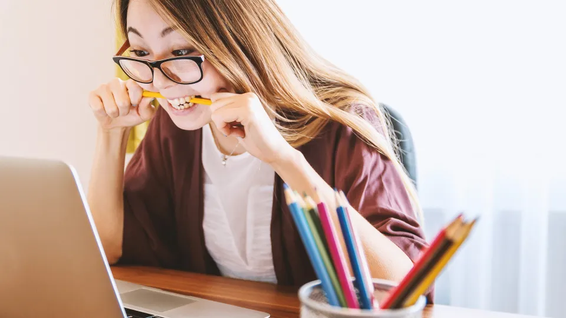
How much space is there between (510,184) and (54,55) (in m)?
2.16

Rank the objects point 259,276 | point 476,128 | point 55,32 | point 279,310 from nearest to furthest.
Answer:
point 279,310 < point 259,276 < point 476,128 < point 55,32

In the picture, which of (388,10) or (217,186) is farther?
(388,10)

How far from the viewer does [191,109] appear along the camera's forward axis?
0.99m

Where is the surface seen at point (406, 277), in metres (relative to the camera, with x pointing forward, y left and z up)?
(0.33, -0.09, -0.08)

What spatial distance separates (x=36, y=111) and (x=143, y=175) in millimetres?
1544

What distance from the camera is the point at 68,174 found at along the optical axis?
1.60ft

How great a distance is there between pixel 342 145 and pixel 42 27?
80.1 inches

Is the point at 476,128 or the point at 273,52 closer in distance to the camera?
the point at 273,52

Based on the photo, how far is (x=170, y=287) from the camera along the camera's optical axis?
0.83 meters

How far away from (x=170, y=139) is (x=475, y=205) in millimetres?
1063

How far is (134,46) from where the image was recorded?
3.12 feet

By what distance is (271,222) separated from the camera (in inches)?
41.4

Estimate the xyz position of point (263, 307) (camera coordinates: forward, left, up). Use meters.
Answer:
(0.71, 0.03, -0.22)

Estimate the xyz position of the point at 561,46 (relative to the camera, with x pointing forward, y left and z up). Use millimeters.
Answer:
(1494, -875, 353)

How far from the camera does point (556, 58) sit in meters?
1.50

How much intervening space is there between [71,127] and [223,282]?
1905 mm

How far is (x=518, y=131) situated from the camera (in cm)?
157

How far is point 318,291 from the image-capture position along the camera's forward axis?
38 centimetres

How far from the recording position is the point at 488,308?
1.63 m

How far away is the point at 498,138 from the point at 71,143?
201 cm

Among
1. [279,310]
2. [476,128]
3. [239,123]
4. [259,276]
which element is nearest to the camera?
[279,310]

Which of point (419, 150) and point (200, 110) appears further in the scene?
point (419, 150)
